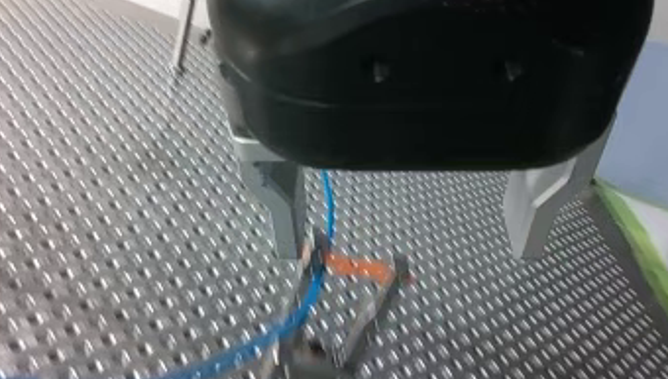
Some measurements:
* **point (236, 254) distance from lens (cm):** 44.3
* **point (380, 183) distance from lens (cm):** 60.5
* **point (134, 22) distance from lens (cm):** 73.4
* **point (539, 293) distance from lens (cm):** 53.2
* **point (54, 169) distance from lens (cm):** 45.0
